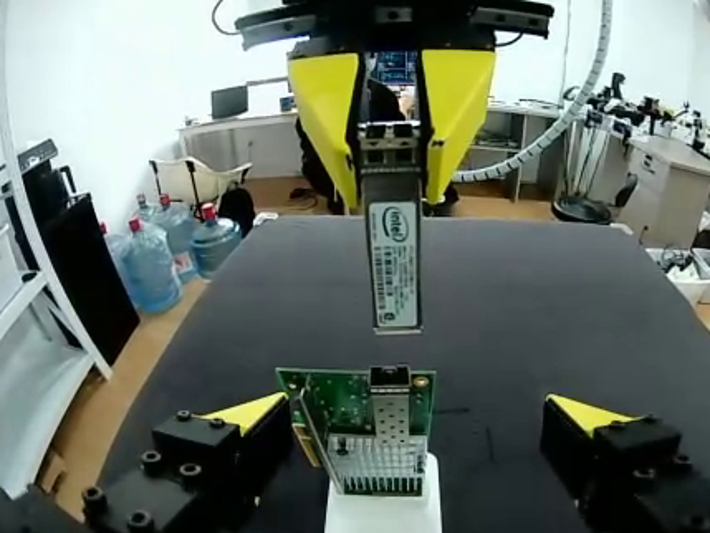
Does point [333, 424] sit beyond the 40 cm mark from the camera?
No
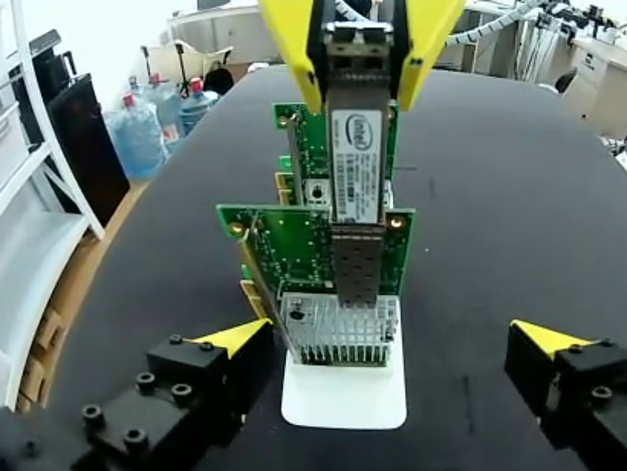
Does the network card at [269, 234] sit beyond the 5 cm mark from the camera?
Yes
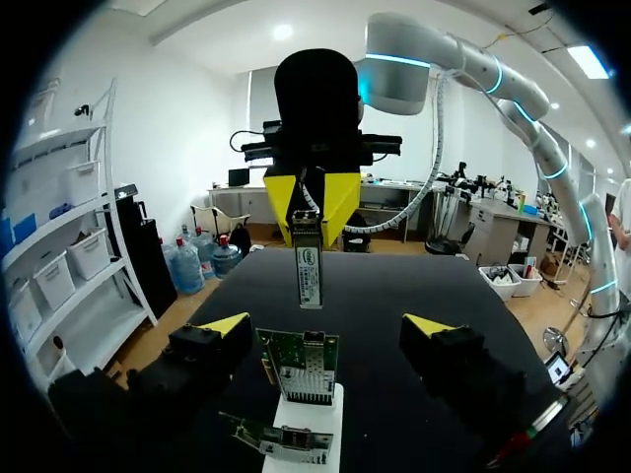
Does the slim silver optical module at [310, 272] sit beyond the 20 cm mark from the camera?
No
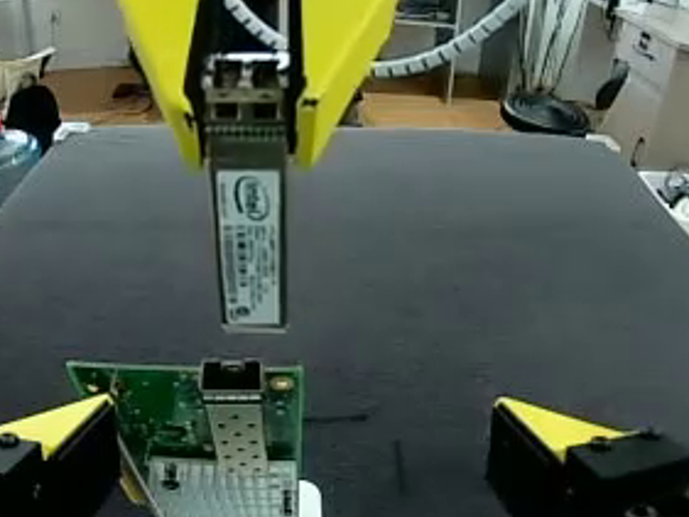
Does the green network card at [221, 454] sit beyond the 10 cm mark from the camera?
Yes
